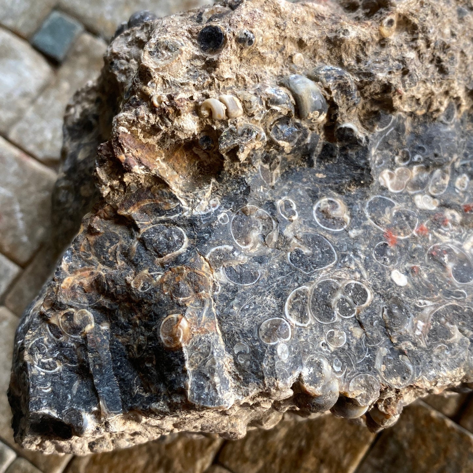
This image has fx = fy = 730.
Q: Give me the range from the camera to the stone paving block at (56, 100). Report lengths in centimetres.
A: Approximately 25.5 cm
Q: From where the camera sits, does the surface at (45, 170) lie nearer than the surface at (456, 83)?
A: No
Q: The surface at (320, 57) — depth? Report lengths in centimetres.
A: Approximately 18.0 cm
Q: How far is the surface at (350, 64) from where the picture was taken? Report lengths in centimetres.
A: Approximately 17.9 cm
